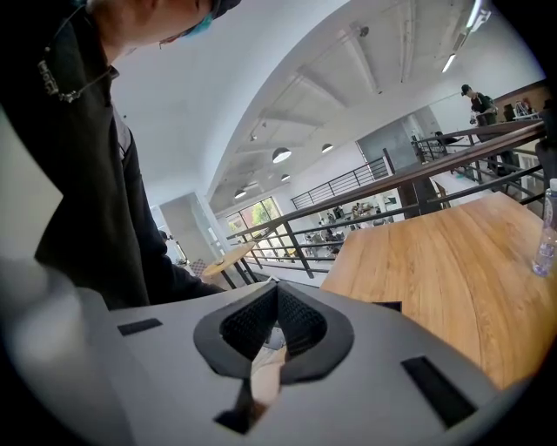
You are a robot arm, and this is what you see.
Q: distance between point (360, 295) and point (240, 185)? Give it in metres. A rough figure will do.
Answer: about 6.0 metres
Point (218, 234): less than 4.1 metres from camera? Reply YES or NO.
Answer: YES
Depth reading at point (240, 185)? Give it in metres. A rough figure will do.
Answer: about 5.7 metres
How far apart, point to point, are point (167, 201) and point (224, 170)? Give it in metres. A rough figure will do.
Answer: about 1.5 metres
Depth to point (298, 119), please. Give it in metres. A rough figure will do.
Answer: about 3.9 metres
